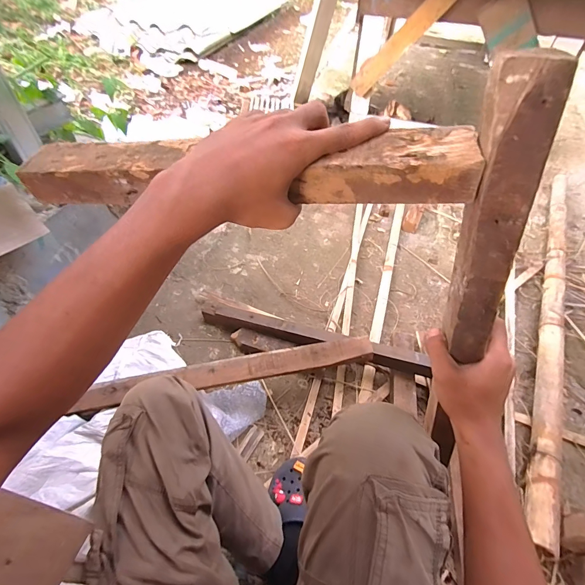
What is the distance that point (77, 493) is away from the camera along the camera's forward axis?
0.698m

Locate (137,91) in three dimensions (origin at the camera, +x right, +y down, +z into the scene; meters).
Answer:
(-0.920, -1.194, 2.017)

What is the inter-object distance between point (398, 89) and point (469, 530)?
273.7 cm

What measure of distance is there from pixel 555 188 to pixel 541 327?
0.927m

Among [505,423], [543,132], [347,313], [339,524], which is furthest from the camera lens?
[347,313]

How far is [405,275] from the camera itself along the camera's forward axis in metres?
1.240

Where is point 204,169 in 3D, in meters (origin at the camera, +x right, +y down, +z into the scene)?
(-0.062, -0.087, 0.240)

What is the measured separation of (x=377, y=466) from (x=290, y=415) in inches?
24.10

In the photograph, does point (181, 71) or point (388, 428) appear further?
point (181, 71)

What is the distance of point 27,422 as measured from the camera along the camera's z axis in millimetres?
238

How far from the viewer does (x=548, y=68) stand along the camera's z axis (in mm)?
204

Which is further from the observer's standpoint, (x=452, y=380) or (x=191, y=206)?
(x=452, y=380)

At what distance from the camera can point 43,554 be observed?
0.380 m

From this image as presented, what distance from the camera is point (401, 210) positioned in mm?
1462

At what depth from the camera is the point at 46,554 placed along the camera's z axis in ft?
1.256

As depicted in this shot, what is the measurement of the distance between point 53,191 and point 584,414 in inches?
50.59

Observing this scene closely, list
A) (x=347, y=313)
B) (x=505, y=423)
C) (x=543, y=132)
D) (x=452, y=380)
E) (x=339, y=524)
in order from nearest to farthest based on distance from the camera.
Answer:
(x=543, y=132)
(x=339, y=524)
(x=452, y=380)
(x=505, y=423)
(x=347, y=313)

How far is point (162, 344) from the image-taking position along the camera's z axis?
1.007 m

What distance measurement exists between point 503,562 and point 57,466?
0.786 m

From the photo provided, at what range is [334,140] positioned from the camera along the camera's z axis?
0.861 ft

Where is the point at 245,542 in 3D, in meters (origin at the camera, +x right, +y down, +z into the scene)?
(-0.077, 0.408, 0.555)

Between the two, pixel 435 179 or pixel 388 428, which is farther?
pixel 388 428

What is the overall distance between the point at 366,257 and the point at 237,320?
1.856 feet
